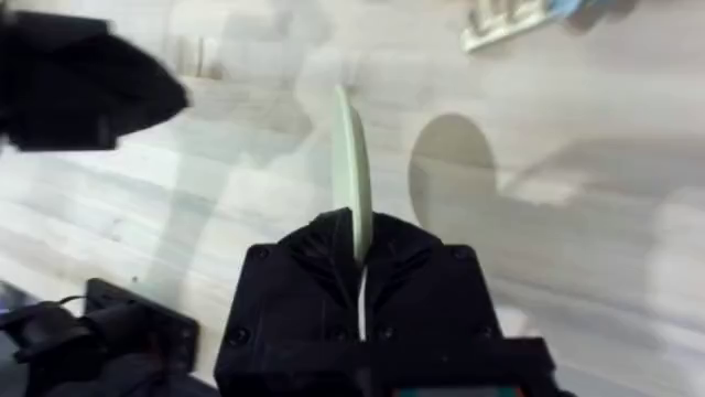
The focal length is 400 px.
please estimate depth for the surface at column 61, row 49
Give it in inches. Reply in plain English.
From the viewpoint of this photo, the surface at column 61, row 49 is 9.5 inches away.

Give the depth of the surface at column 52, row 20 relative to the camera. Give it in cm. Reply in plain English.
The range from the camera to the surface at column 52, row 20 is 25.3 centimeters.

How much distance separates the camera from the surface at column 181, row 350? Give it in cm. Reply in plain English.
Along the camera's viewing axis, the surface at column 181, row 350 is 48.8 centimeters out.

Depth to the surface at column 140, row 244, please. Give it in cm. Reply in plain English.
From the lens, the surface at column 140, row 244 is about 52.6 centimeters away.

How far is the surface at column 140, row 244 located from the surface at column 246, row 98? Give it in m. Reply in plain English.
A string stretched from the surface at column 140, row 244 to the surface at column 246, row 98 would measure 0.248 meters.

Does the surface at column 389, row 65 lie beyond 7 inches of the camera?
yes

